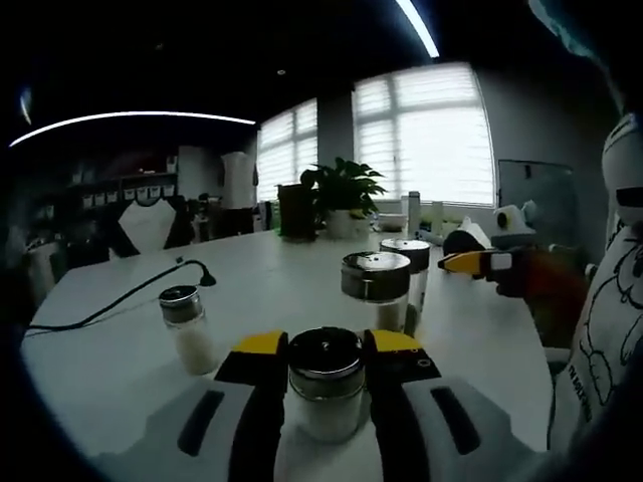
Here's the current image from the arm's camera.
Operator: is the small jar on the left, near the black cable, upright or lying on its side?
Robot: upright
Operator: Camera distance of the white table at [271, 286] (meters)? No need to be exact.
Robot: Approximately 0.4 m.
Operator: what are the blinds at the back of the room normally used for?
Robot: they're used to block or control the light coming through the windows.
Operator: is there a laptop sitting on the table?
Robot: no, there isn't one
